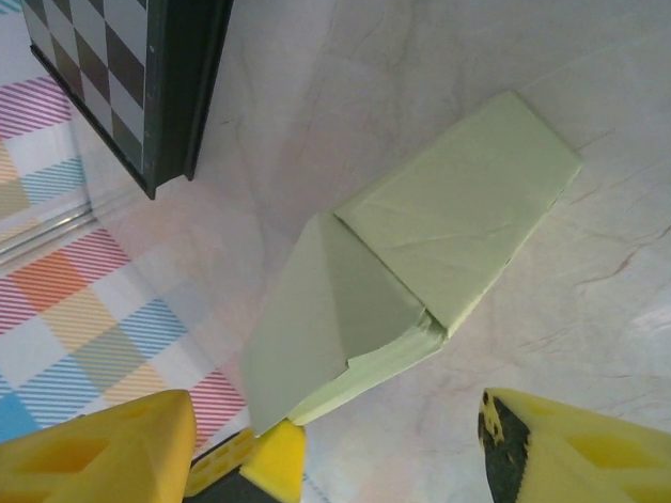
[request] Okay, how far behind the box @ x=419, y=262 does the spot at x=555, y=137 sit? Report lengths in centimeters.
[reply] Around 4.9 centimetres.
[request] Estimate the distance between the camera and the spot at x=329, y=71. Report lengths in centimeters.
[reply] Around 21.3 centimetres.
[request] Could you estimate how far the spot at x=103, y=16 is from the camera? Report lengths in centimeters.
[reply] Around 25.5 centimetres.
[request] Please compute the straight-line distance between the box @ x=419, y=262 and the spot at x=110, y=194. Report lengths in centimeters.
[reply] Around 61.5 centimetres.
